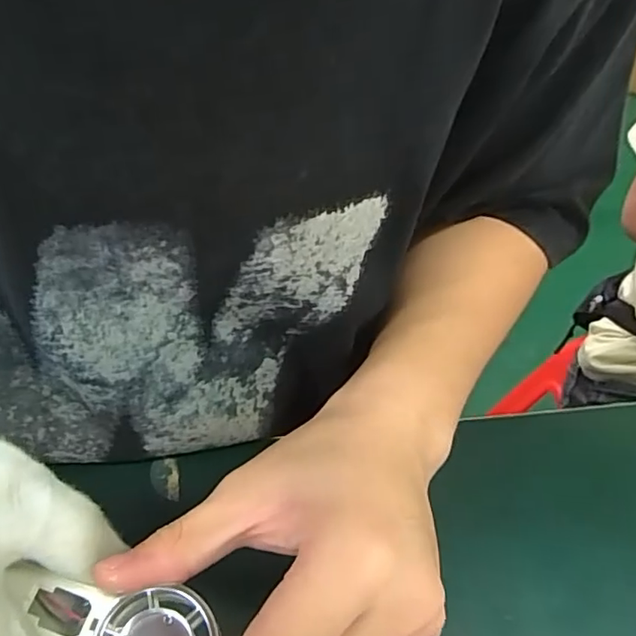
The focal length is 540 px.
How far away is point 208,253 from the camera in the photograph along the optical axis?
0.720 ft

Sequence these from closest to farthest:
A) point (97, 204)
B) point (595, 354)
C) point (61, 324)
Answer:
point (97, 204) < point (61, 324) < point (595, 354)

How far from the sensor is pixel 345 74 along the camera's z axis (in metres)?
0.196

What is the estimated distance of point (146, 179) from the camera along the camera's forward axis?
190mm

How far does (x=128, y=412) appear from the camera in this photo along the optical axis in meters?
0.255

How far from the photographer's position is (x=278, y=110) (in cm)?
18.9

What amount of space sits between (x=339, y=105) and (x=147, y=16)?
0.068 meters

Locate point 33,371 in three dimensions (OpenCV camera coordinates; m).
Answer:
(-0.136, 0.025, 0.238)

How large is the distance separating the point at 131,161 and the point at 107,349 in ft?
0.285

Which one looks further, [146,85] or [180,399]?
[180,399]

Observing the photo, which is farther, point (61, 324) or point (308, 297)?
point (308, 297)

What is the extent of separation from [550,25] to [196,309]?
0.174 m

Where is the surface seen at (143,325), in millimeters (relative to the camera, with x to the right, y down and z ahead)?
(-81, 4, 240)

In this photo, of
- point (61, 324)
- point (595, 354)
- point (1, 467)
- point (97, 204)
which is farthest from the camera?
point (595, 354)

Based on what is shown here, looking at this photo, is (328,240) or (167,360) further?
(167,360)

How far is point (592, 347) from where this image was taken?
2.119ft

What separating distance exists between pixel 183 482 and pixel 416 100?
8.48 inches

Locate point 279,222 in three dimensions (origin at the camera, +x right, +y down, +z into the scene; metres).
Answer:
(-0.017, -0.035, 0.217)

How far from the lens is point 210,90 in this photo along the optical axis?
0.581 feet

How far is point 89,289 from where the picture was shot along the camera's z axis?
0.216 meters

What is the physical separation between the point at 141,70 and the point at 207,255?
0.072 metres

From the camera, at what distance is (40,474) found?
163mm

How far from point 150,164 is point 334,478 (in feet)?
0.400
